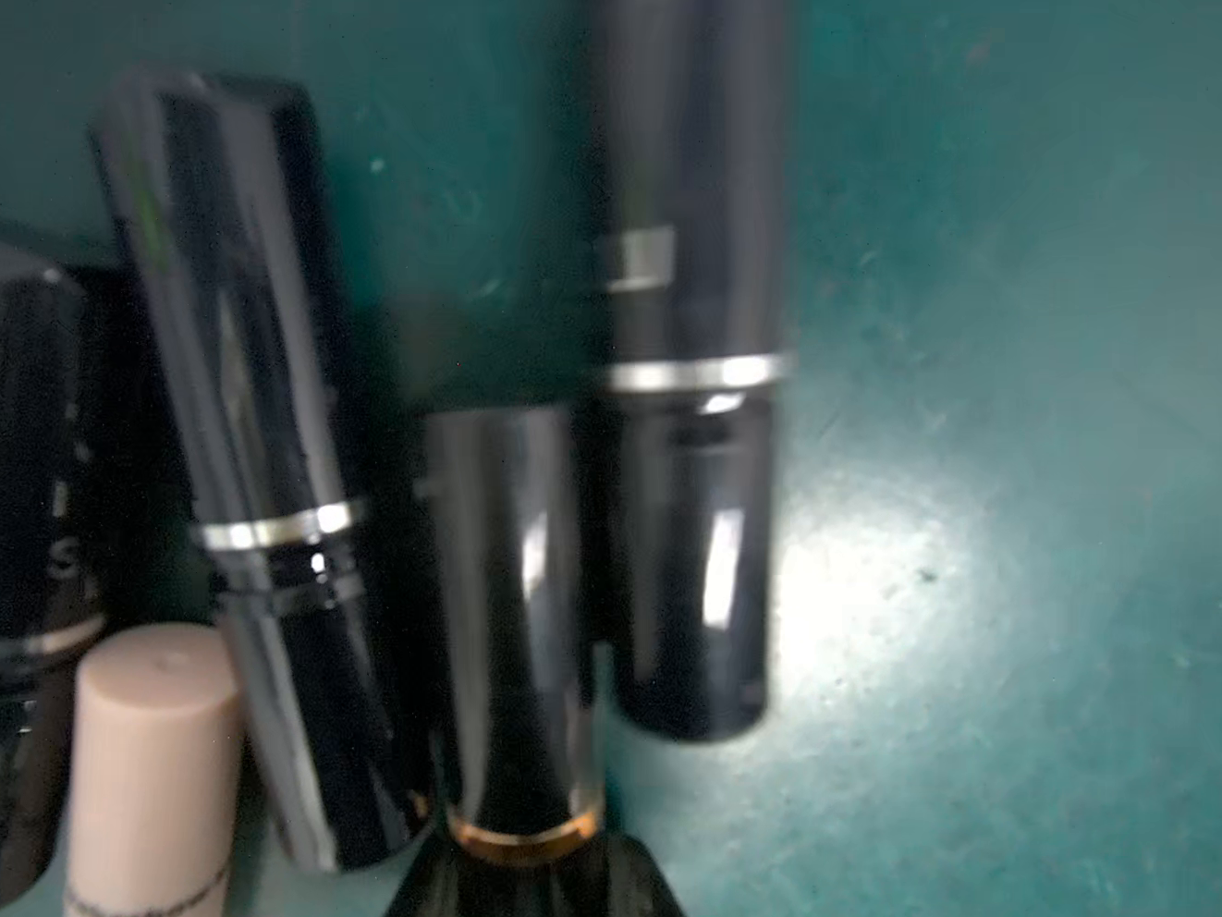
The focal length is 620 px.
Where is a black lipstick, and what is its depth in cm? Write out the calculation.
Location: (685, 373)
Edges: (611, 362), (789, 361)
Apparent size = sqrt((789 - 611)**2 + (362 - 361)**2) = 178 px
Physical size ~ 1.9 cm
Distance = focal length * physical size / apparent size = 620 * 1.9 / 178 = 6.6 cm
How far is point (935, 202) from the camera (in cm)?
7.1
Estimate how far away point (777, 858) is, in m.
0.099
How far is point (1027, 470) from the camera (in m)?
0.081
